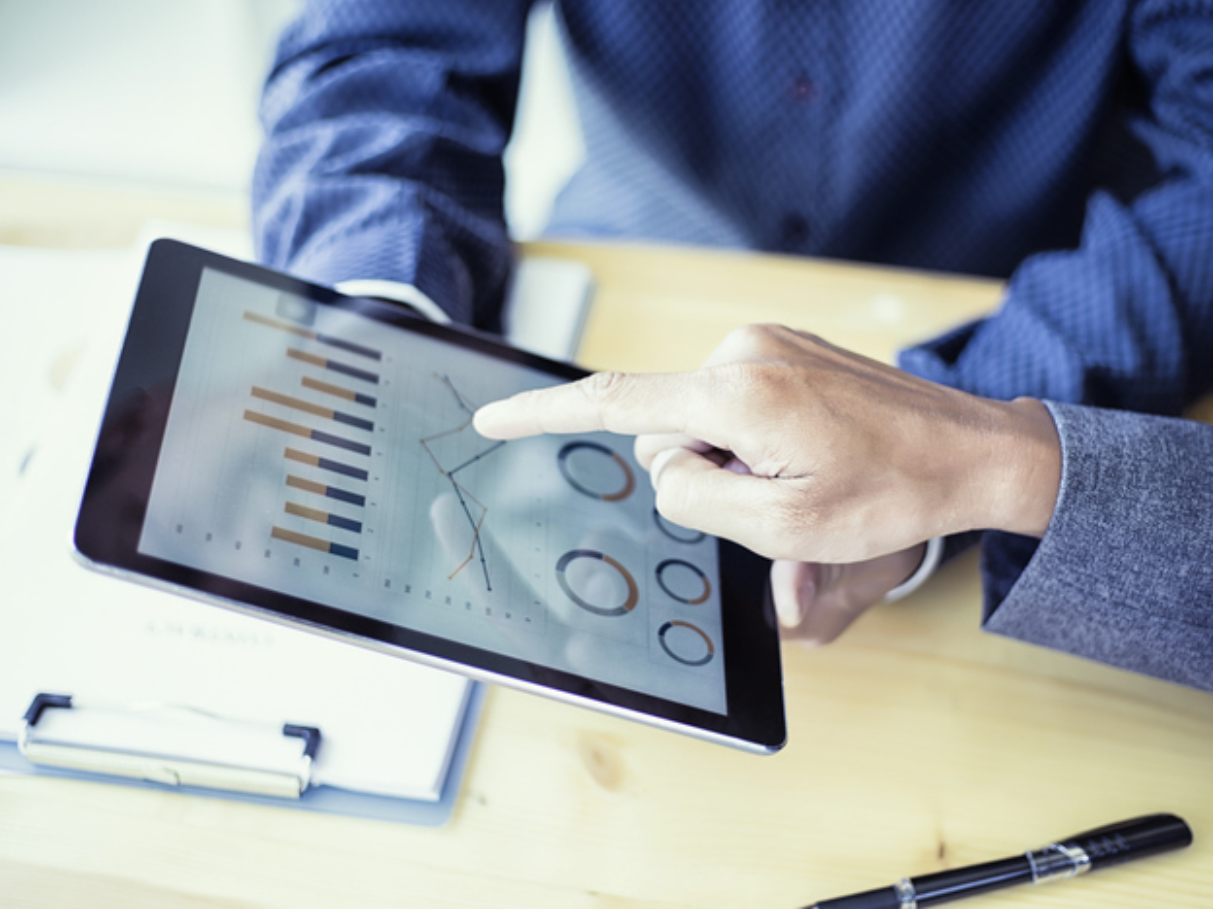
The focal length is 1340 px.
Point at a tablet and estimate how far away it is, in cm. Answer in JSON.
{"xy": [413, 504], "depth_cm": 44.8}
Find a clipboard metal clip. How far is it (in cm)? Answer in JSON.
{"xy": [158, 760], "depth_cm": 44.4}
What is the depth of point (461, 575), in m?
0.44
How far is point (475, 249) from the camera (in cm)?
60.8
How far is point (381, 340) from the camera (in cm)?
47.9
